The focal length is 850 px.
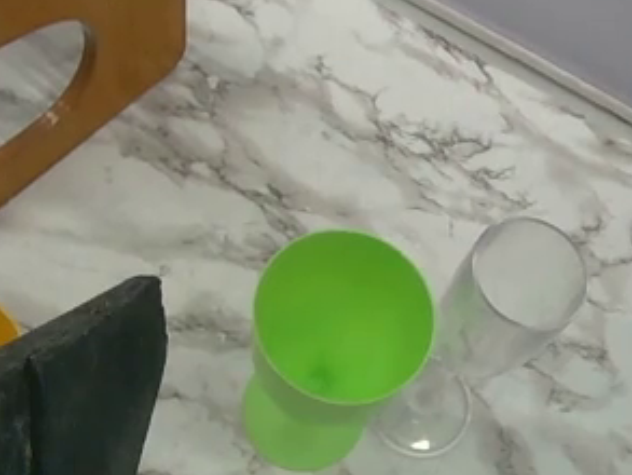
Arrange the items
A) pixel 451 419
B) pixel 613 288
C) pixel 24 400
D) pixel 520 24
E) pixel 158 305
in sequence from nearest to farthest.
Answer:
pixel 24 400, pixel 158 305, pixel 451 419, pixel 613 288, pixel 520 24

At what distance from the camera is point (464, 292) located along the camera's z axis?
1.197ft

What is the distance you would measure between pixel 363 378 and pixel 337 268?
0.07 meters

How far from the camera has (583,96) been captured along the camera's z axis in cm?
67.3

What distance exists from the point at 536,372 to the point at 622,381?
6.3 cm

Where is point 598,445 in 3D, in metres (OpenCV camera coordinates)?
(0.185, 0.137, 0.545)

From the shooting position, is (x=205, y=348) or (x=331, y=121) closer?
(x=205, y=348)

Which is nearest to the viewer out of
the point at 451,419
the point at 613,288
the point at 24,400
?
the point at 24,400

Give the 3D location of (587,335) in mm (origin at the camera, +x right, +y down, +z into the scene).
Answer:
(190, 69, 579)

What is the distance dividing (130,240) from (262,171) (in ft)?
0.33

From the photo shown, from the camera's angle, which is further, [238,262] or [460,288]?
[238,262]

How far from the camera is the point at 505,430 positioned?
0.54 metres

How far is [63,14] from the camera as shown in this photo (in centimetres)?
48.4

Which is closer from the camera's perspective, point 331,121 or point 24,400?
point 24,400

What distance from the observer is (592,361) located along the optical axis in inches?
22.42

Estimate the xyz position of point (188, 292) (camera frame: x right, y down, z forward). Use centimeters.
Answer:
(-7.8, 3.4, 55.9)

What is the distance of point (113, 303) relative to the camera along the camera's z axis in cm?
13.5

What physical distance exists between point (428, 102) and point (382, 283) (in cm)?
26.8

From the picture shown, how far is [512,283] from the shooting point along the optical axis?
353 millimetres

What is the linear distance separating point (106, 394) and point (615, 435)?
0.49 meters

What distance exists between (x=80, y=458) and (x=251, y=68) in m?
0.54

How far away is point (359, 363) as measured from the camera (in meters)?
0.47

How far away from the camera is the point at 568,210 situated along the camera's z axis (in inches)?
24.50
